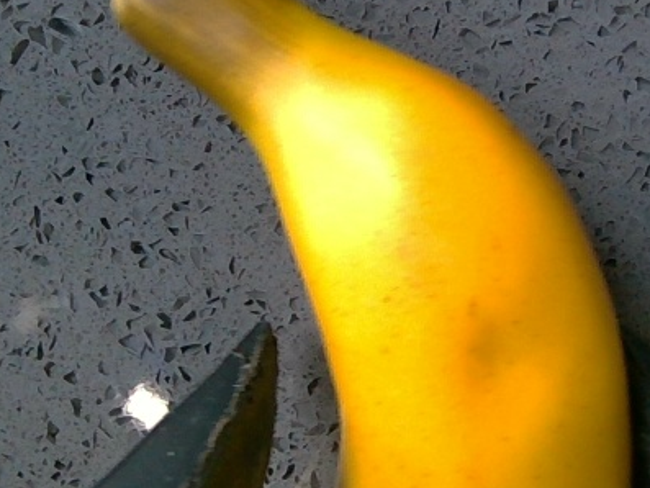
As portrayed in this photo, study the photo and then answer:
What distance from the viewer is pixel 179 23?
81 millimetres

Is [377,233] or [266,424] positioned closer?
[377,233]

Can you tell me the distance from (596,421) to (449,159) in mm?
34

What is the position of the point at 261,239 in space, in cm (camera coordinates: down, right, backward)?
(-0.1, -1.0, -10.7)

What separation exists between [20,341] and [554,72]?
0.096 metres

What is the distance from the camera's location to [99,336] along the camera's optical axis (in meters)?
0.111

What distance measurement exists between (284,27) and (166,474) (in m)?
0.053

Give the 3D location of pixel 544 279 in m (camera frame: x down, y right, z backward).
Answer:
(0.004, 0.024, -0.071)

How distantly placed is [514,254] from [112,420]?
7.6 cm

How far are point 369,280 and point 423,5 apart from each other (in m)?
0.048

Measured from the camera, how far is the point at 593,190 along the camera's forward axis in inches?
4.05

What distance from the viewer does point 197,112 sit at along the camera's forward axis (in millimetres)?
103

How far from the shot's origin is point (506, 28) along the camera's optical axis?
9.8cm

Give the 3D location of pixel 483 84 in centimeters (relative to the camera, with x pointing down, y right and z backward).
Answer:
(-2.5, 2.5, -10.0)

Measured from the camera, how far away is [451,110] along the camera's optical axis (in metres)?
0.074

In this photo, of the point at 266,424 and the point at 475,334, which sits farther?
the point at 266,424

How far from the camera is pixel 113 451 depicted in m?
0.116

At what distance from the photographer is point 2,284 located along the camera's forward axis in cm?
11.0

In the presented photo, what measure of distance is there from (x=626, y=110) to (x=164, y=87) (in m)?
0.073

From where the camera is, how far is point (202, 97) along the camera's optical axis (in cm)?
10.2

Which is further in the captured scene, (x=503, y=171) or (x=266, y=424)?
(x=266, y=424)
